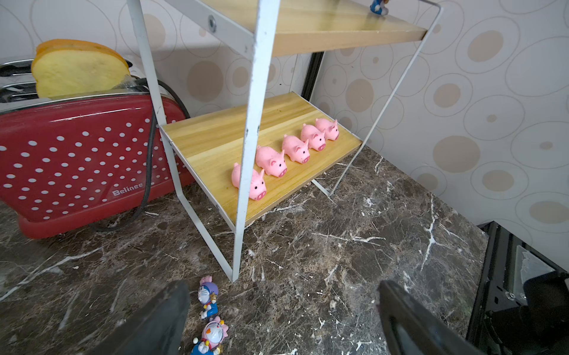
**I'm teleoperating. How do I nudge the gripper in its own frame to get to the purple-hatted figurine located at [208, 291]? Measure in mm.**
Move the gripper 108mm left, 184mm down and 127mm forward.

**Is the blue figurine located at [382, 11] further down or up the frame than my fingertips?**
The blue figurine located at [382, 11] is further up in the frame.

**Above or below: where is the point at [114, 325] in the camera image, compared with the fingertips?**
The point at [114, 325] appears below the fingertips in the camera image.

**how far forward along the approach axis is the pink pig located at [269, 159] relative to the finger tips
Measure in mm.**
181mm more.

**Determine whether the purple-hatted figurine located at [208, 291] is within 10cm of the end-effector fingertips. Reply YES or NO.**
NO

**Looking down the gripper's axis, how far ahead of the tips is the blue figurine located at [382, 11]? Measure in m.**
Still 0.258m.

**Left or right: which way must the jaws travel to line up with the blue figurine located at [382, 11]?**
Right, as far as I can tell.

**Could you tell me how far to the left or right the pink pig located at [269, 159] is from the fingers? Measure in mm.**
Best guess: 16mm left.

